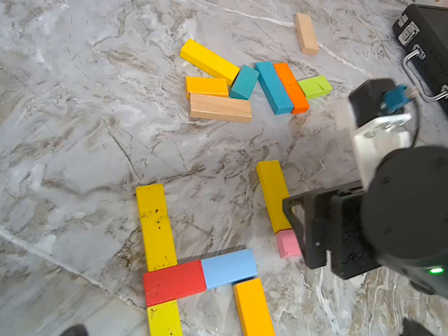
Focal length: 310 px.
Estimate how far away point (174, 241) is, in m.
0.349
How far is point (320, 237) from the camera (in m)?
0.268
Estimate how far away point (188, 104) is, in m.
0.440
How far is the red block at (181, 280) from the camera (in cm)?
29.5
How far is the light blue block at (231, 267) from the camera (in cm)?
33.9
